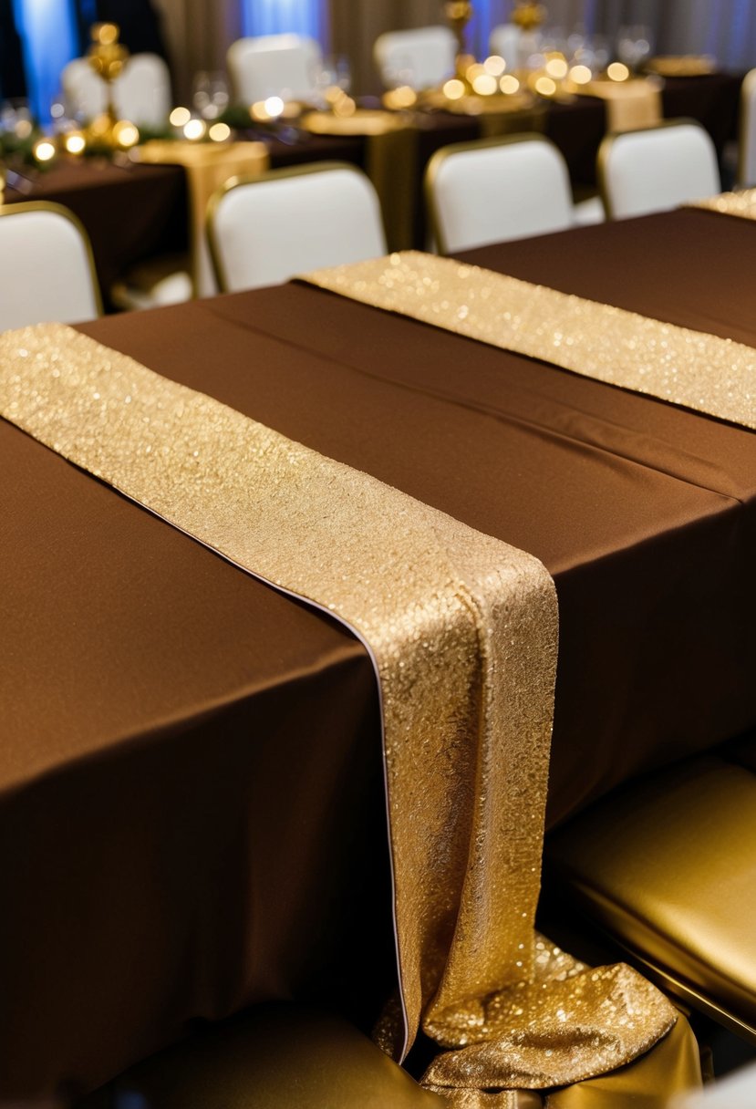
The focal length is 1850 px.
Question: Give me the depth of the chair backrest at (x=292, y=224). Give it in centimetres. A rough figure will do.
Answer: 426cm.

